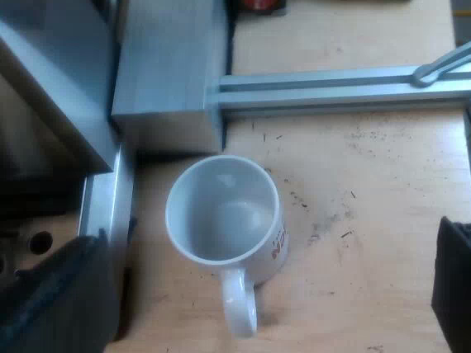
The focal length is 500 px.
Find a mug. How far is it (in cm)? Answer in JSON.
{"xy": [223, 212], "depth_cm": 44.6}
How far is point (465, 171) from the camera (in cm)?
45.4
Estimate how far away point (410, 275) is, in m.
0.421
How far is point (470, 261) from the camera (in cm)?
9.6
